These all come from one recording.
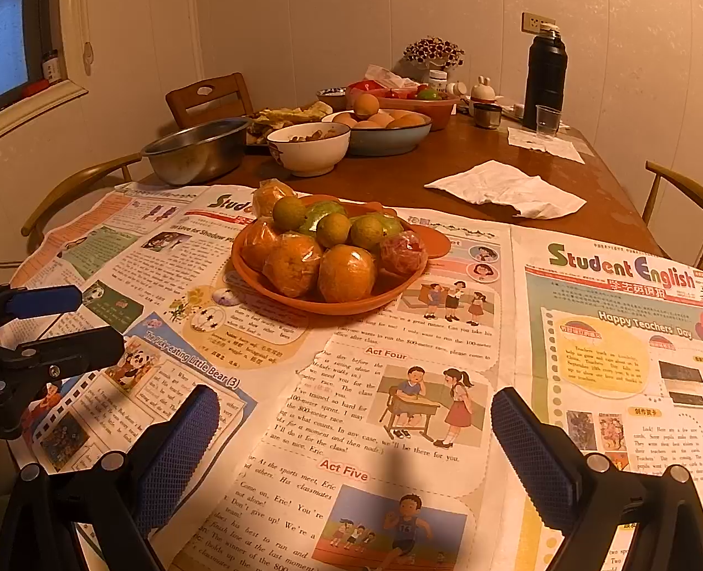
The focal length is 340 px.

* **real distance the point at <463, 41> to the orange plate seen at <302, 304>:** 1175 mm
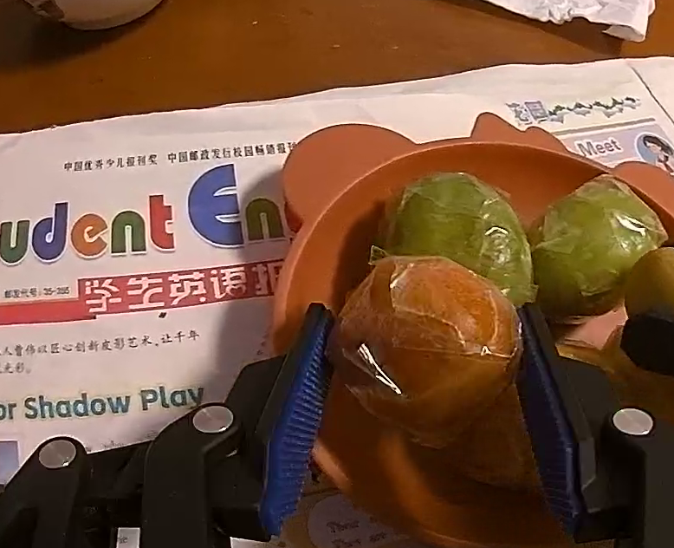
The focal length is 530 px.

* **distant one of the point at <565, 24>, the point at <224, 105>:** the point at <565, 24>
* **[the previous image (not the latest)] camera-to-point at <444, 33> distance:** 904 mm
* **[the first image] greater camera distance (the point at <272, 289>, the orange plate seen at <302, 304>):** the point at <272, 289>
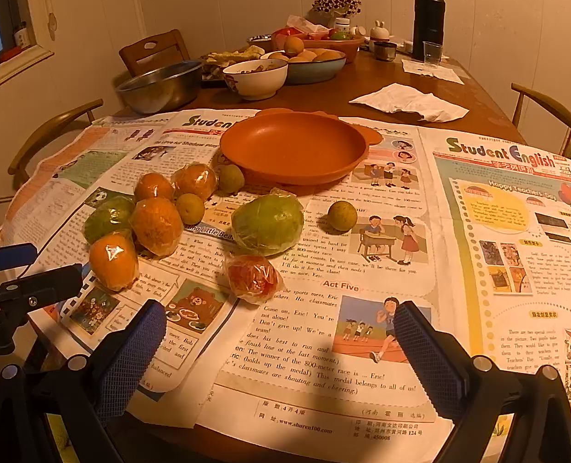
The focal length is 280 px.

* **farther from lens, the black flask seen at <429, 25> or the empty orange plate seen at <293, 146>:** the black flask
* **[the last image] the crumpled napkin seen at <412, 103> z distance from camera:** 394 mm
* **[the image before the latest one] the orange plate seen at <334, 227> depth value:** 156 mm
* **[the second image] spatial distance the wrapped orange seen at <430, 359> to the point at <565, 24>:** 253 mm
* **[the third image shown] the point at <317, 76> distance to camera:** 486 mm
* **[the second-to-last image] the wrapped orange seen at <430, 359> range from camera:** 99 mm
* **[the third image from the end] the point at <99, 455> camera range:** 143 mm
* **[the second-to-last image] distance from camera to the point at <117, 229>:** 166 mm
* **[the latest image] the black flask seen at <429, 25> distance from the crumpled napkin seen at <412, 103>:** 531 mm
